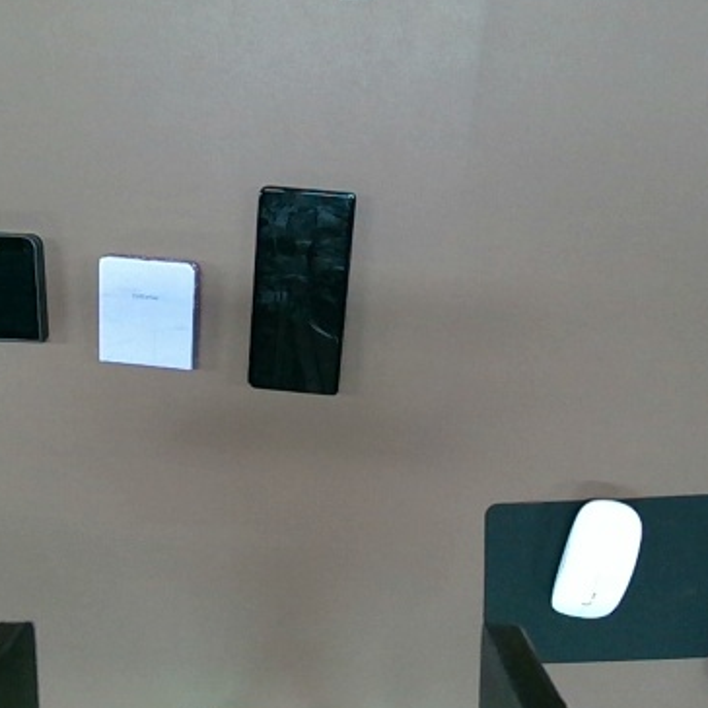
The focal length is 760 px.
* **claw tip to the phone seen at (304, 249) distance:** 42.7 cm
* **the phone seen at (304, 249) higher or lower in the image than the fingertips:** higher
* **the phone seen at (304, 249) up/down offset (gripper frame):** up: 10.6 cm
